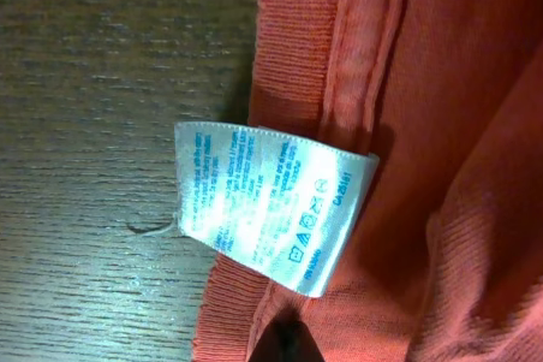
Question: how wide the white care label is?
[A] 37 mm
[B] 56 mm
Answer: A

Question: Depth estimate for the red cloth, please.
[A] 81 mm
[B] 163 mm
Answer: A

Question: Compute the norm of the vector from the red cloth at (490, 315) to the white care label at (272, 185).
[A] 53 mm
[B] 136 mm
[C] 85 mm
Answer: A

